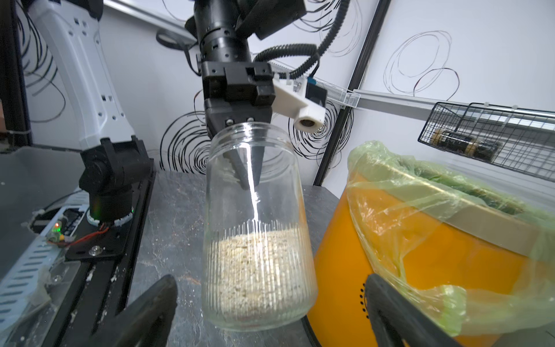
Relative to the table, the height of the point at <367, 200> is 22.3 cm.
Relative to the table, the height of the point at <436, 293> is 18.1 cm.
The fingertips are 21.4 cm off the table.
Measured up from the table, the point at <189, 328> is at 0.0 cm.
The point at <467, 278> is 20.3 cm above the table.
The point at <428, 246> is 21.2 cm above the table.
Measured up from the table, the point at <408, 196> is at 24.7 cm.
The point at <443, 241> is 22.2 cm above the table.
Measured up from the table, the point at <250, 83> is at 29.5 cm.
